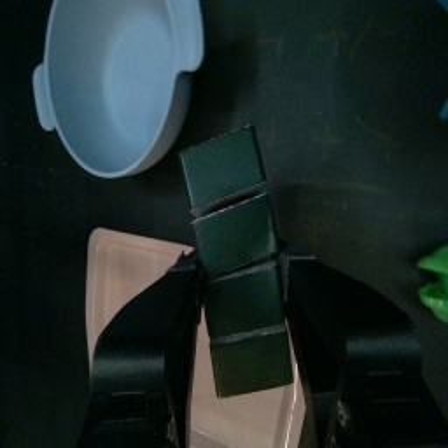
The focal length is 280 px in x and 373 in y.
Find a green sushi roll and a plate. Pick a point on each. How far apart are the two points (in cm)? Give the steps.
Green sushi roll: at (233, 245), depth ≈ 12.0 cm
Plate: at (140, 263), depth ≈ 24.2 cm
Difference in the image plane ≈ 8.0 cm
Depth difference = 24.2 - 12.0 = 12.2 cm
Distance = √(difference in the image plane² + depth difference²) = √(8.0² + 12.2²) = 14.6 cm
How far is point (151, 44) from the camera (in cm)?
21.7
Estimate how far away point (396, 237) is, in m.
0.175
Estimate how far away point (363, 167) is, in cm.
18.0
